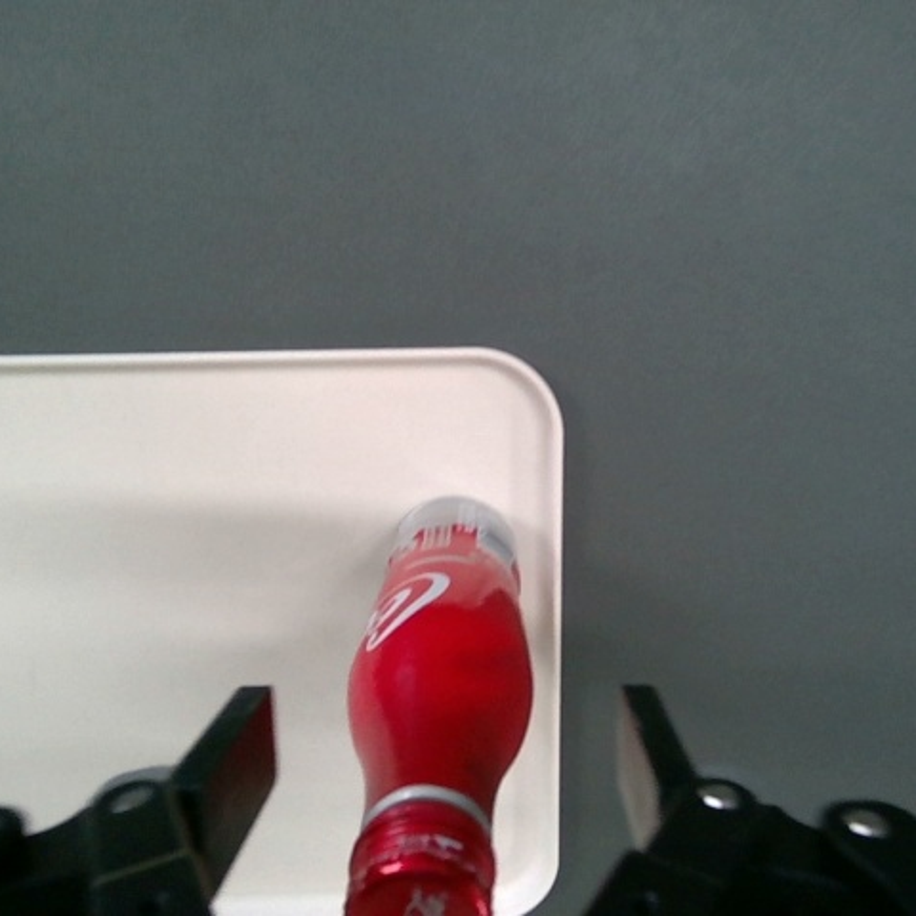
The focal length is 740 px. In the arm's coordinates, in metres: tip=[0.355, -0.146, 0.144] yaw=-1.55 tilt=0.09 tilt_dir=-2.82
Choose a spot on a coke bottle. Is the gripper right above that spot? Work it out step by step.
Coke bottle: pixel (439, 682)
Going straight down, the gripper lands at: (442, 639)
Offset right in the picture ≈ 0.000 m
Offset up in the picture ≈ -0.004 m
Picture right, in the arm's axes = (cos(yaw), sin(yaw)) = (cos(-1.55), sin(-1.55)) = (0.021, -1.000)
Picture up, in the arm's axes = (-sin(yaw), cos(yaw)) = (1.000, 0.021)
Move = offset right × picture right + offset up × picture up = 0.000 × (0.021, -1.000) + (-0.004) × (1.000, 0.021) = (-0.004, 0.000) m
Goal = tip + move = (0.355, -0.146) + (-0.004, 0.000) = (0.351, -0.146) m
Distance to move = √((-0.004)² + 0.000²) = 0.004 m
Lined up (within 0.02 m)? 0.004 < 0.02, so yes
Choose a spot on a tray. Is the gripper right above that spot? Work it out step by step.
Tray: pixel (113, 542)
Going straight down, the gripper lands at: (442, 639)
Offset right in the picture ≈ -0.140 m
Offset up in the picture ≈ -0.011 m (as if seen from straight overhead; perspective puts the point's pixel above the landing spot)
Picture right, in the arm's axes = (cos(yaw), sin(yaw)) = (cos(-1.55), sin(-1.55)) = (0.021, -1.000)
Picture up, in the arm's axes = (-sin(yaw), cos(yaw)) = (1.000, 0.021)
Move = offset right × picture right + offset up × picture up = -0.140 × (0.021, -1.000) + (-0.011) × (1.000, 0.021) = (-0.014, 0.140) m
Goal = tip + move = (0.355, -0.146) + (-0.014, 0.140) = (0.341, -0.006) m
Distance to move = √((-0.014)² + 0.140²) = 0.141 m
Lined up (within 0.02 m)? 0.141 ≥ 0.02, so no
